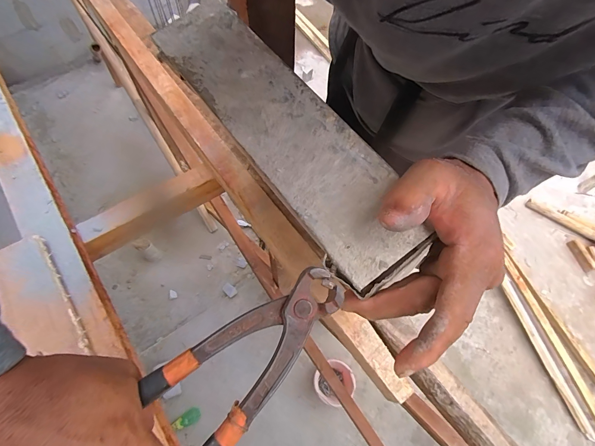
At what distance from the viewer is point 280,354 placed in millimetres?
186

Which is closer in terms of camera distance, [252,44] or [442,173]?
[442,173]

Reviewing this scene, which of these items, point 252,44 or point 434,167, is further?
point 252,44

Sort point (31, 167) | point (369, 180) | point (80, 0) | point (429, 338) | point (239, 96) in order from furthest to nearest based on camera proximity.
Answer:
point (80, 0)
point (31, 167)
point (239, 96)
point (369, 180)
point (429, 338)

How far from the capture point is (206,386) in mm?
2144

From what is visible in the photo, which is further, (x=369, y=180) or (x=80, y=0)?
(x=80, y=0)

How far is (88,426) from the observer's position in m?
0.142

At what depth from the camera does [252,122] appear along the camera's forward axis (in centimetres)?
24.9

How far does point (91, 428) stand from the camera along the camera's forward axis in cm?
14.2

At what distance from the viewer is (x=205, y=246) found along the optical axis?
261.8 centimetres

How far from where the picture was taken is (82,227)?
56.7 cm

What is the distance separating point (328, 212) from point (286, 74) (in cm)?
13.0

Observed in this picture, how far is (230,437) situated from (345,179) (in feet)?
0.564

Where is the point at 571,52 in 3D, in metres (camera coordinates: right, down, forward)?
(0.178, -0.110, 0.203)

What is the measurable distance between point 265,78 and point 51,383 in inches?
9.63

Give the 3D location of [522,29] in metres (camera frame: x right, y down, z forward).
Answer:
(0.136, -0.117, 0.189)

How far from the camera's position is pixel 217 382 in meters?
2.170

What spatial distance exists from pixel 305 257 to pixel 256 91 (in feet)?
0.980

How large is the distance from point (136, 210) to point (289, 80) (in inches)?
18.61

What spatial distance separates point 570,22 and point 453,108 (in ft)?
0.738

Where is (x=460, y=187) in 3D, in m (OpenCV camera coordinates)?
(0.097, -0.021, 0.186)

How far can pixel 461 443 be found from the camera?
103.2 centimetres

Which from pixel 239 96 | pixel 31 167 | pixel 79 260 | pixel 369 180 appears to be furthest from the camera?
pixel 31 167
